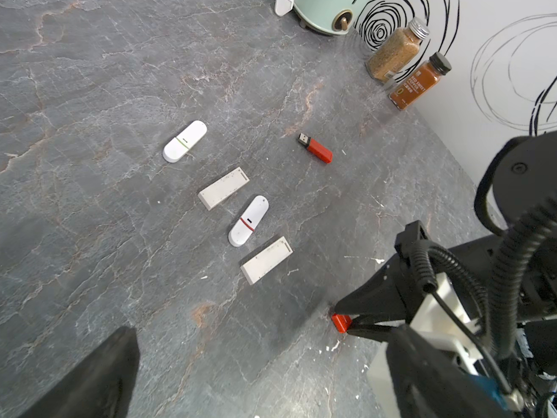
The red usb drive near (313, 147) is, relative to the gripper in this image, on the right.
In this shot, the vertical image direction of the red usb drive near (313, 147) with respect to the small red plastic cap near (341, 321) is up.
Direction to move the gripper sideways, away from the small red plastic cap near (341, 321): left.
